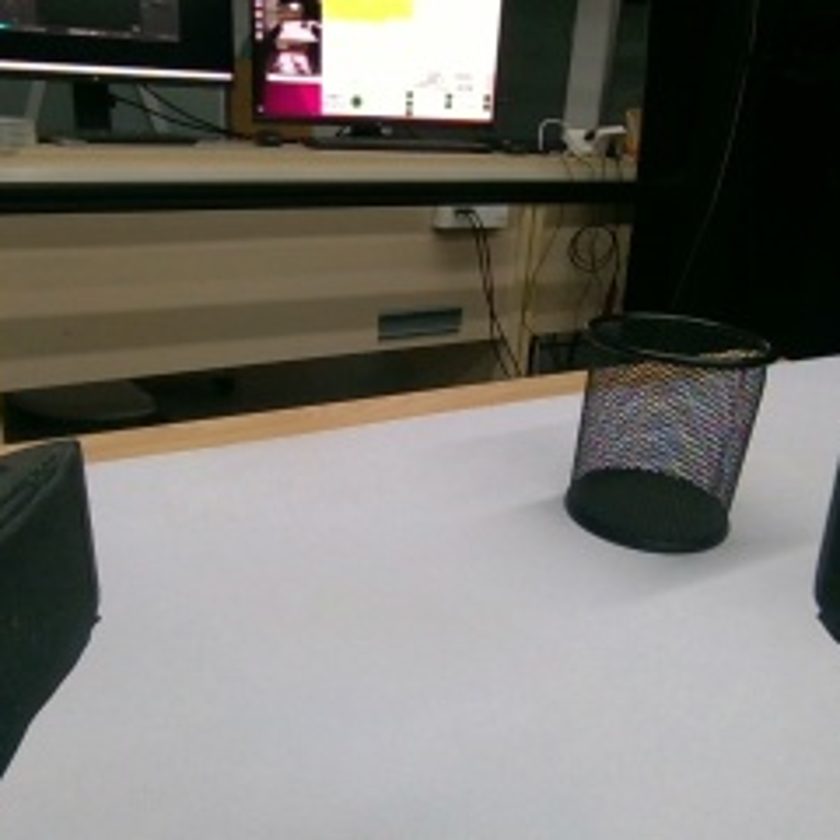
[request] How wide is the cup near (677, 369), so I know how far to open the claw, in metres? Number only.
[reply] 0.076
